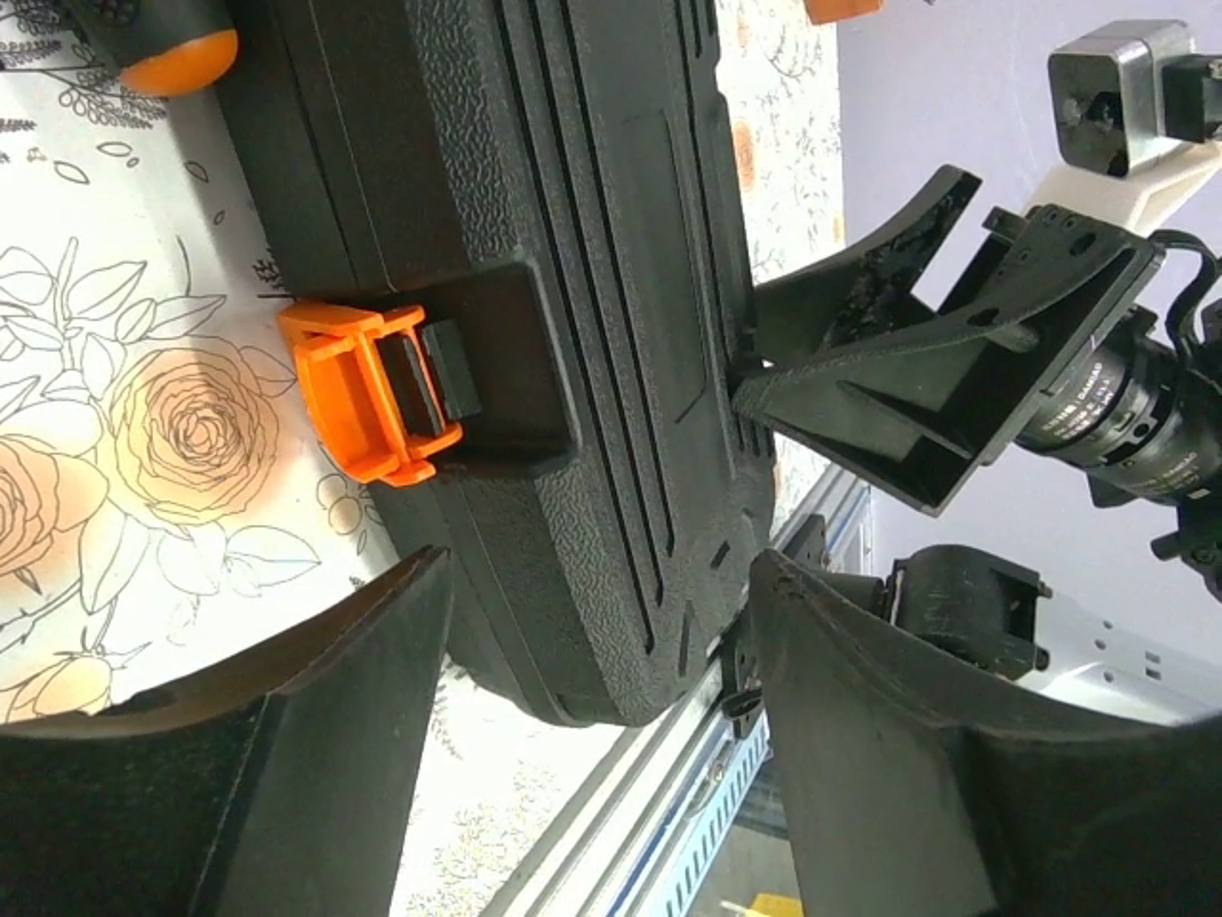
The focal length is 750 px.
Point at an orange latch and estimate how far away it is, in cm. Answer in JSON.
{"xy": [337, 342], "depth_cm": 14.4}
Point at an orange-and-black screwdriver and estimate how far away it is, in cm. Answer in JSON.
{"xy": [167, 46], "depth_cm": 12.5}
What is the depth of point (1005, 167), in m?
0.611
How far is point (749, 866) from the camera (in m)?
0.485
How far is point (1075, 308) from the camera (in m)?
0.220
